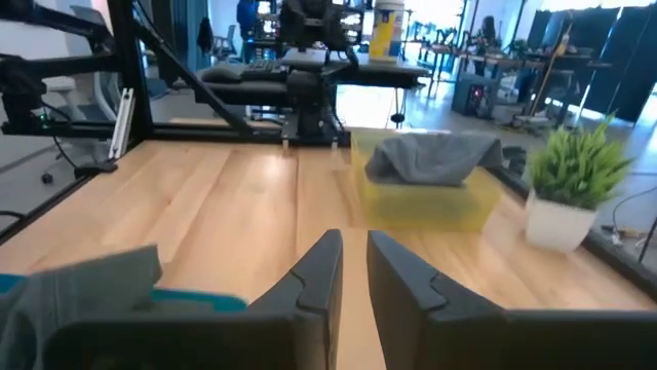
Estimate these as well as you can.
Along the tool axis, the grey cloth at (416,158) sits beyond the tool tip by 35.7 centimetres.
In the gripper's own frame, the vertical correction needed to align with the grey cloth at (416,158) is 7.2 centimetres down.
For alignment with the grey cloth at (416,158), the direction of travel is right.
